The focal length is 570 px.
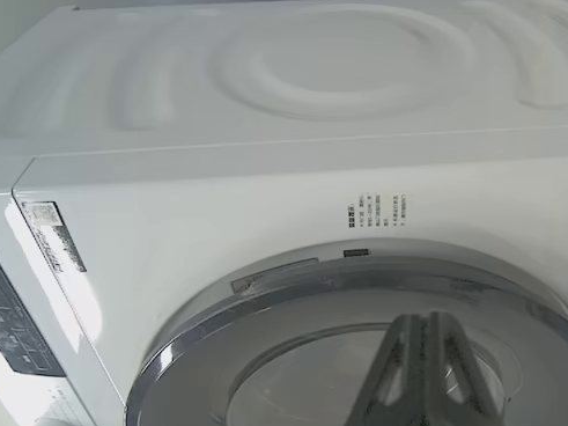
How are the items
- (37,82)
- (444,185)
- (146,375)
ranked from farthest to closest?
(37,82) > (146,375) > (444,185)

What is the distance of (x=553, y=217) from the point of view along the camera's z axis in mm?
438

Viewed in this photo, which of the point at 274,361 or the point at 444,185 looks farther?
the point at 274,361

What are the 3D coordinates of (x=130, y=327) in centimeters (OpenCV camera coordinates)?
(-13.1, 10.1, 53.8)

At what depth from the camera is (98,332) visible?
21.52 inches

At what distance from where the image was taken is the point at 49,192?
1.522 feet

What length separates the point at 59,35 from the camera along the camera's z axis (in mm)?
742

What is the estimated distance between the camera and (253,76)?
1.917 ft

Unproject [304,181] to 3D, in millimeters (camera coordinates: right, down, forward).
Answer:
(16, -23, 437)

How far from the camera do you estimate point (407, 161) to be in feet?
1.406

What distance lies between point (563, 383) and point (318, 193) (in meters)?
0.309

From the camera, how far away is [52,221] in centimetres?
47.7

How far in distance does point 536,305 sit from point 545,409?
181mm

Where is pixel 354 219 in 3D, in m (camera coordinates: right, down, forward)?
(0.054, 0.005, 0.451)

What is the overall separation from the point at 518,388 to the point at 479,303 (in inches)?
6.20

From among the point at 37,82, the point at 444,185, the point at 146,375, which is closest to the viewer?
the point at 444,185

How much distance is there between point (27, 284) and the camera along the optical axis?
52.2 cm

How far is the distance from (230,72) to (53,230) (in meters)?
0.226

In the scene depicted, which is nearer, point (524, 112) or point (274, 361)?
point (524, 112)

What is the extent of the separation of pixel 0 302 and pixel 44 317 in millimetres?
36

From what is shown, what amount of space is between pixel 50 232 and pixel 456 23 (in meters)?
0.478

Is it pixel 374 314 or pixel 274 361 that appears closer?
pixel 374 314

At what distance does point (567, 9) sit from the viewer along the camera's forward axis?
26.82 inches
